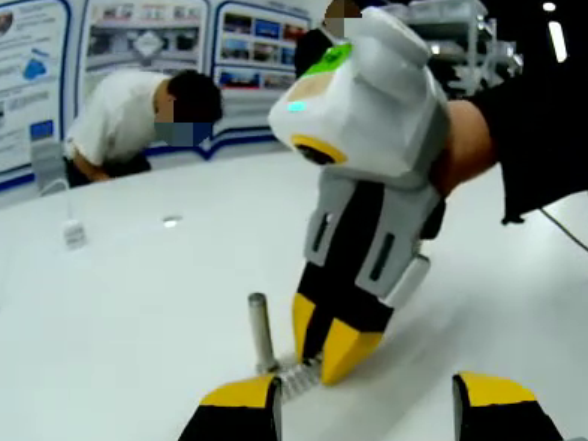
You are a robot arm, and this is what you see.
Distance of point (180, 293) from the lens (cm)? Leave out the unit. 29.0
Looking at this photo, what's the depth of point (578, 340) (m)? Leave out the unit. 0.173
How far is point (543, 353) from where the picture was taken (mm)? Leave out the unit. 172
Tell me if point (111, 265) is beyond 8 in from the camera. Yes.
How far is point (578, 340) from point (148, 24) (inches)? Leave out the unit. 96.2
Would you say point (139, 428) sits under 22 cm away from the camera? Yes.
